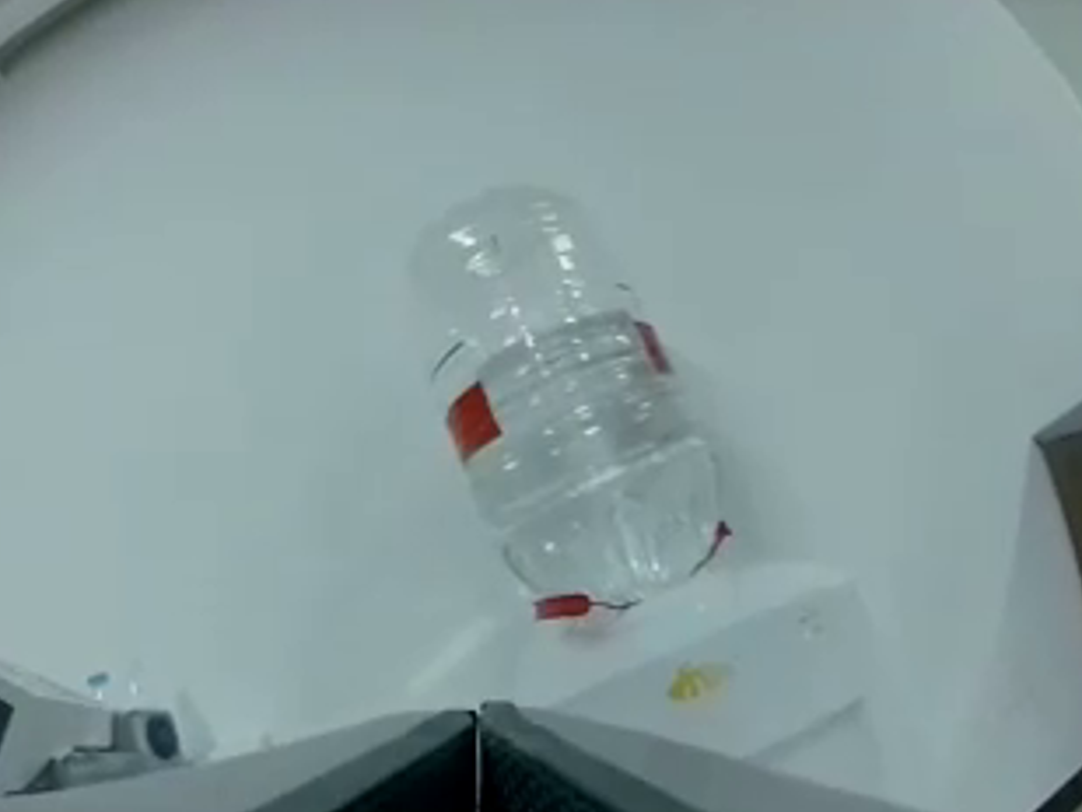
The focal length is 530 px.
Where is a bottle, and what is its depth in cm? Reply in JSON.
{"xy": [590, 467], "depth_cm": 45.5}
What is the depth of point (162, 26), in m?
1.029
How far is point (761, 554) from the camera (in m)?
0.687
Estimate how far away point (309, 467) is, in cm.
76.9
